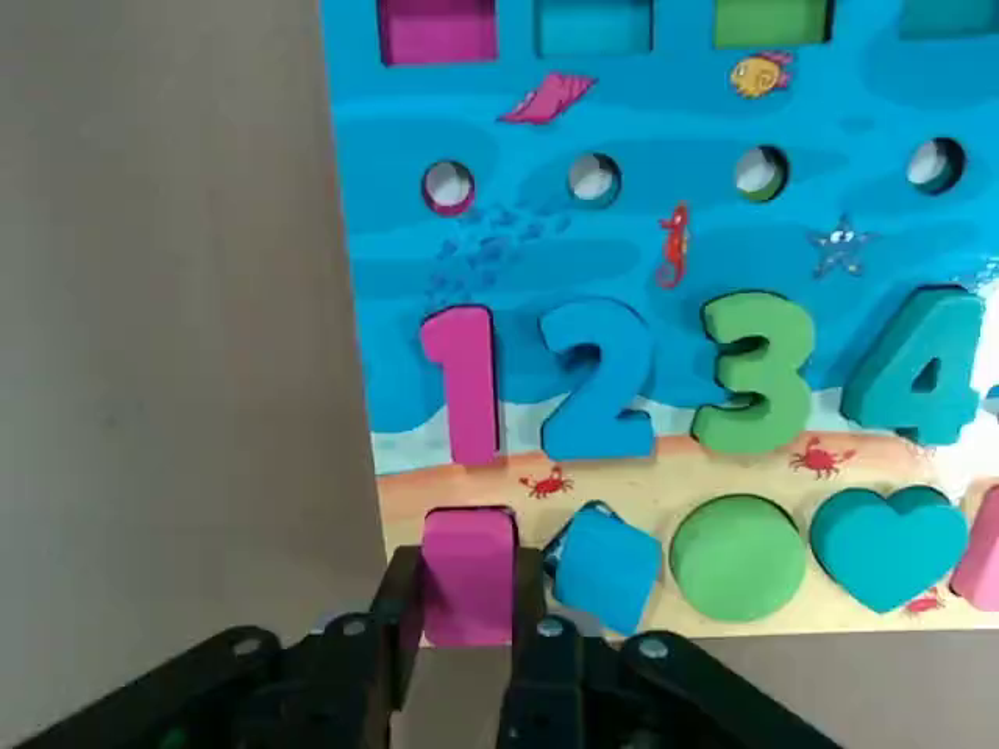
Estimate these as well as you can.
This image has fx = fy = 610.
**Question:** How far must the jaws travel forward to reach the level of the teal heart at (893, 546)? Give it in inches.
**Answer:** 0.2 inches

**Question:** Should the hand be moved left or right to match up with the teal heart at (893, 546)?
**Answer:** right

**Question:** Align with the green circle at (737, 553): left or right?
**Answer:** right

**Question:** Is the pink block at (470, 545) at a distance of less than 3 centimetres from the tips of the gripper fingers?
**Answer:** yes

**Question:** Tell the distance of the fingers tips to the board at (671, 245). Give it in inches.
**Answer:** 3.8 inches

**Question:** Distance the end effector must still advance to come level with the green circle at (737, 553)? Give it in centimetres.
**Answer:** 0.6 centimetres

